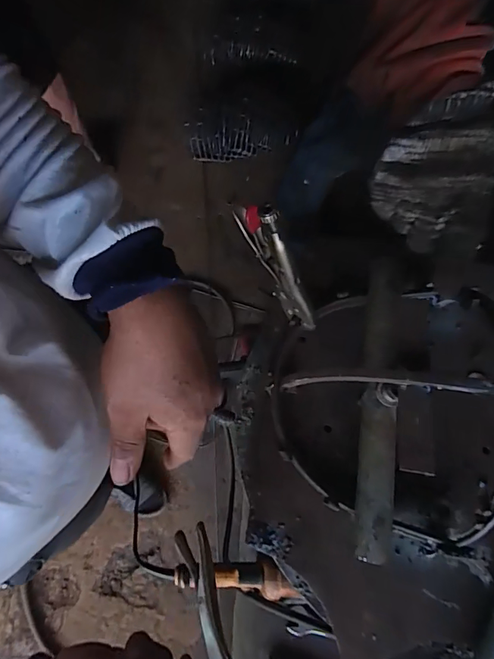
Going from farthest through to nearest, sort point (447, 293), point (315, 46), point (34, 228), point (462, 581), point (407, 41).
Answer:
point (315, 46)
point (447, 293)
point (462, 581)
point (407, 41)
point (34, 228)

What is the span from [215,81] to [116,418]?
158.8 centimetres

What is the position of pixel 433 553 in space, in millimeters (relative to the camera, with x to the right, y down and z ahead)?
(173, 211, 443)

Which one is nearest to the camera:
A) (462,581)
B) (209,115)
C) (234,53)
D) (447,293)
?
(462,581)

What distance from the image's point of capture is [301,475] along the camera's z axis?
1.444ft

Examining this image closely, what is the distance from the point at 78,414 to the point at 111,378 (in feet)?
0.174

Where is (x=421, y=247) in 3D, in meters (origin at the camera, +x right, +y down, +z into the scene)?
(0.167, -0.084, 0.439)

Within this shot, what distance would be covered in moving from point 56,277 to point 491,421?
0.459m

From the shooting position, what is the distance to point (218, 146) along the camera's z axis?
1508 millimetres

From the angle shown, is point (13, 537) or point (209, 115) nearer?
point (13, 537)

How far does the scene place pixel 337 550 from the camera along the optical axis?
1.432 feet

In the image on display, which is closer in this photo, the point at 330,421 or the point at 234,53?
the point at 330,421

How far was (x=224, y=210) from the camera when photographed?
1.560m

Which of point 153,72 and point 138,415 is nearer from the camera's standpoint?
point 138,415

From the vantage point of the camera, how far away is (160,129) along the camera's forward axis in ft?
4.953

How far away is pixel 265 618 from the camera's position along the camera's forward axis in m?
0.708

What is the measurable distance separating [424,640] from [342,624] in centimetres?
7.6

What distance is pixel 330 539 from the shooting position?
1.438ft

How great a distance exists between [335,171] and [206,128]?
1.952 ft

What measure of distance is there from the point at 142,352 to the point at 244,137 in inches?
55.58

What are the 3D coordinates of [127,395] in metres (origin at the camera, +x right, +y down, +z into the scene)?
(-0.076, 0.039, 0.261)

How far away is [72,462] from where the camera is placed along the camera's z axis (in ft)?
0.951

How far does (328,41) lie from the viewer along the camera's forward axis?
182.5 cm
